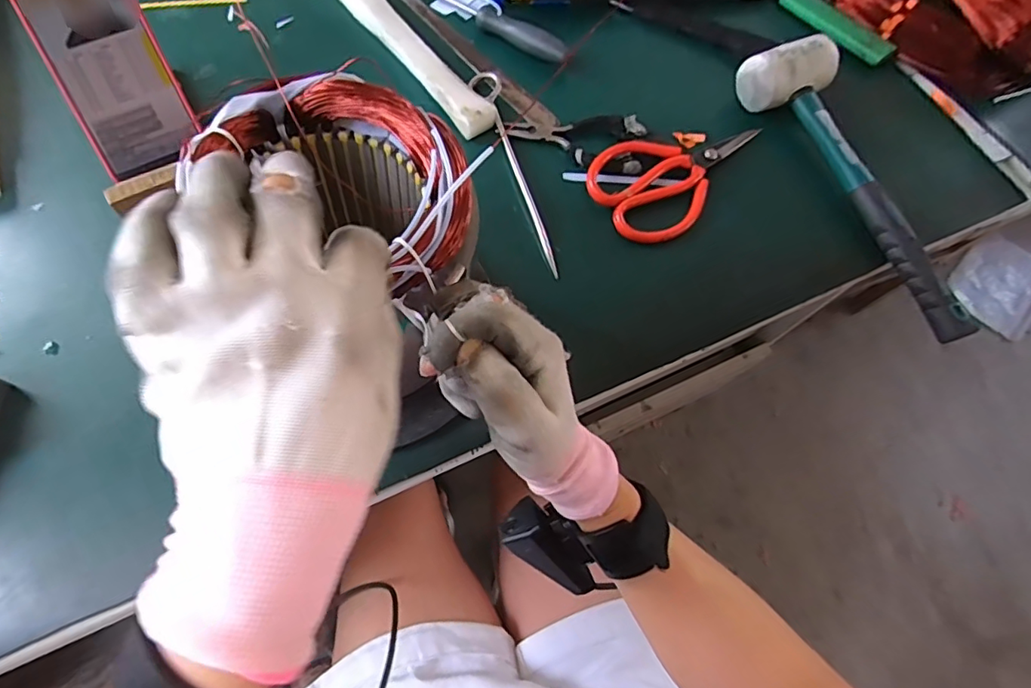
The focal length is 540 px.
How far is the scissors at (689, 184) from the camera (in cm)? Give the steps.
Edges: (597, 155), (749, 141)
Physical span across the view: about 13.0 cm
Span in pixels = sqrt((749 - 597)^2 + (155 - 141)^2) = 153 px
Distance = focal length * physical span / span in pixels = 540 * 13.0 / 153 = 45.9 cm
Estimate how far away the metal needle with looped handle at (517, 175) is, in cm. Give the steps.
Edges: (473, 76), (559, 273)
Physical span across the view: about 18.7 cm
Span in pixels = sqrt((559 - 473)^2 + (273 - 76)^2) = 215 px
Distance = focal length * physical span / span in pixels = 540 * 18.7 / 215 = 47.0 cm
